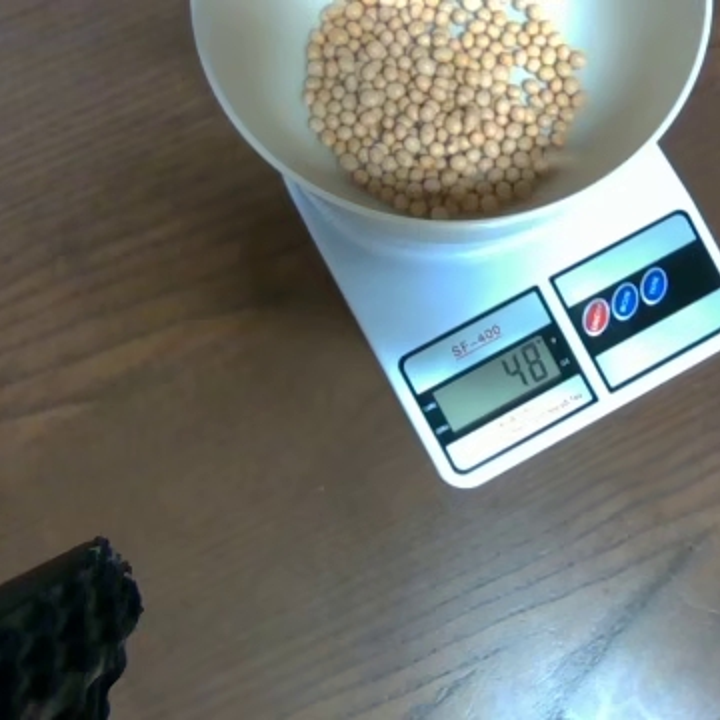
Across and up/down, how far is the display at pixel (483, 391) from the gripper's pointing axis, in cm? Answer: right by 1.7 / down by 5.8
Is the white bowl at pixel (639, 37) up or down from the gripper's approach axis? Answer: up
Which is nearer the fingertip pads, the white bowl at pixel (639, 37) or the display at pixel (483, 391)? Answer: display
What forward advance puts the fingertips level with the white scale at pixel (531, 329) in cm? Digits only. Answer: 18.1
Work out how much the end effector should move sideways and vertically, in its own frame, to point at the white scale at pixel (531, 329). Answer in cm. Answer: right by 3.7 / down by 3.6
